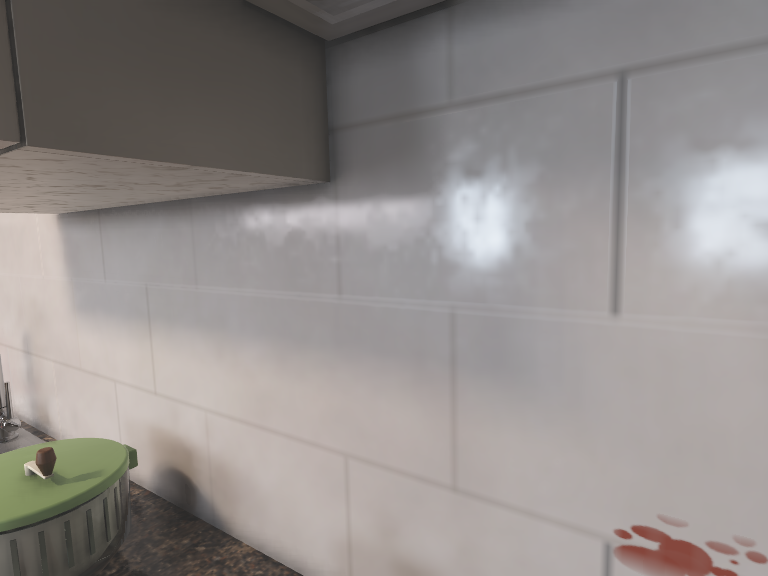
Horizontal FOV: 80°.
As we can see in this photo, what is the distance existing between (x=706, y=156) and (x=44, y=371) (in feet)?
4.464

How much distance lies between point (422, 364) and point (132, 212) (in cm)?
61.5

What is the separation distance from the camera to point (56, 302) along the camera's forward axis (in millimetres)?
1041

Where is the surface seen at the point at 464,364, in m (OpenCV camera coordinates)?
(0.082, 0.078, 0.472)

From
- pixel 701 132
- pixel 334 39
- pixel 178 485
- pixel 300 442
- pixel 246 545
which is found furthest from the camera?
pixel 178 485

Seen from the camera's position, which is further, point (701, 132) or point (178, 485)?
point (178, 485)

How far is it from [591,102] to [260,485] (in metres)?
0.649

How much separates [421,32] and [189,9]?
0.703ft

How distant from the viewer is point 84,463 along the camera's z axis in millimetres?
695

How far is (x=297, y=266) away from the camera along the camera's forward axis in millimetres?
594

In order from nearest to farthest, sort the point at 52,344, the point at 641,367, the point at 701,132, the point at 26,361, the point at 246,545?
the point at 701,132
the point at 641,367
the point at 246,545
the point at 52,344
the point at 26,361

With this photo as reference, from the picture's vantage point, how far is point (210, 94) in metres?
0.411

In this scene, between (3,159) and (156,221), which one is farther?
(156,221)

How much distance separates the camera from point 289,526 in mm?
660

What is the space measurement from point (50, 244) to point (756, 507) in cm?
125.4

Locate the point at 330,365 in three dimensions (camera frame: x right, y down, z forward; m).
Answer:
(-0.067, 0.097, 0.580)

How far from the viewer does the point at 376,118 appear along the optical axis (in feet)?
1.643

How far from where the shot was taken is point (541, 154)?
0.407 metres

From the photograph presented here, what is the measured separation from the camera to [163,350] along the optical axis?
80.2 centimetres

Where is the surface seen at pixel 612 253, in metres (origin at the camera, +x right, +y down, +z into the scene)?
(0.190, -0.029, 0.383)

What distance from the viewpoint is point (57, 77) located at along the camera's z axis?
0.314 meters

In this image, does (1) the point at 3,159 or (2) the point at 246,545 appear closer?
(1) the point at 3,159

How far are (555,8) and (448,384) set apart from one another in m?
0.359
